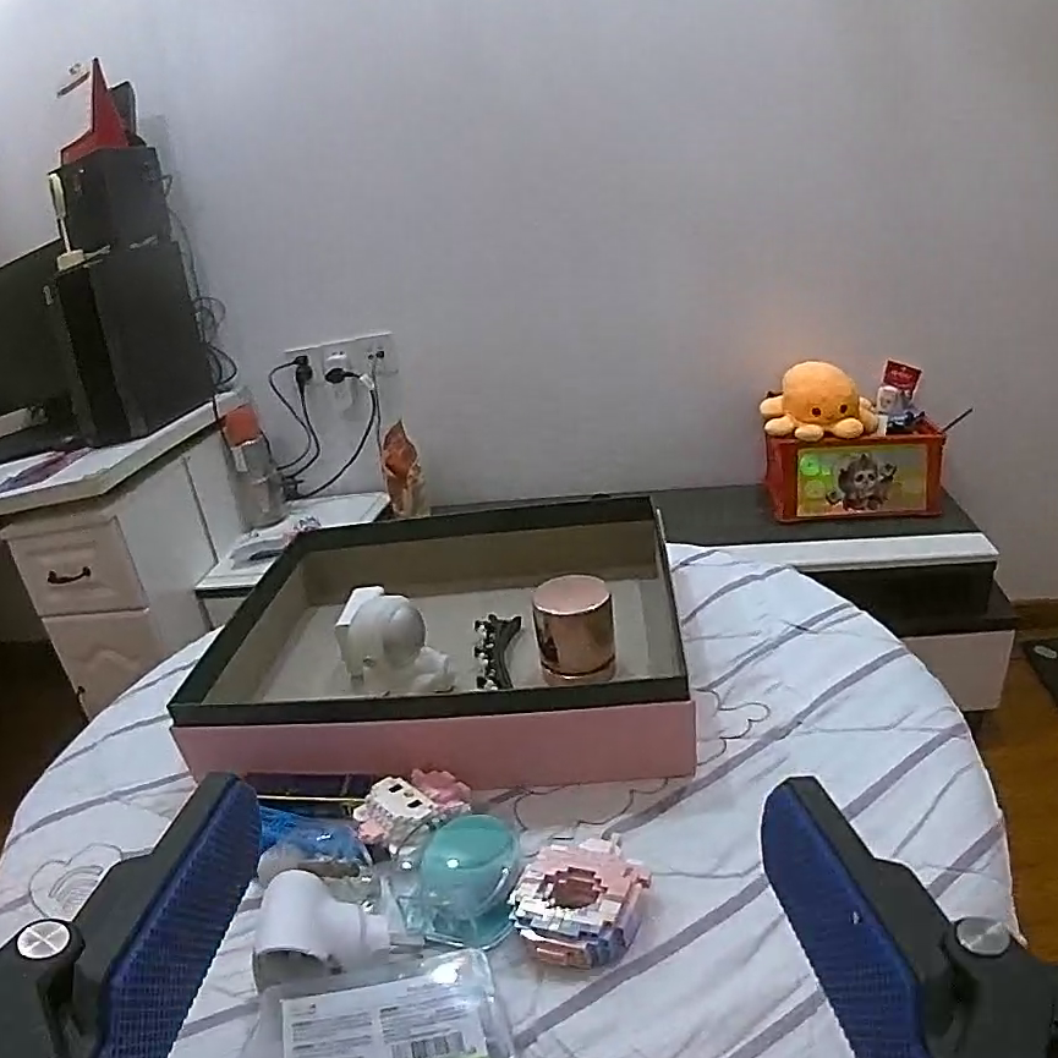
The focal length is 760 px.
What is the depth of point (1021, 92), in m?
1.004
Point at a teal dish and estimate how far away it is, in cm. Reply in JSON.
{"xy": [464, 856], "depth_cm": 31.2}
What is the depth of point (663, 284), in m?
1.357
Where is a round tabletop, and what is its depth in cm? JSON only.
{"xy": [767, 1035], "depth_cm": 22.7}
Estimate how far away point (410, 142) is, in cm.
129.2
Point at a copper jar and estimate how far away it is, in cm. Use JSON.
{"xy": [574, 628], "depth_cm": 41.7}
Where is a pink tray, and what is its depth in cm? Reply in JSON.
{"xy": [448, 736], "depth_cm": 36.9}
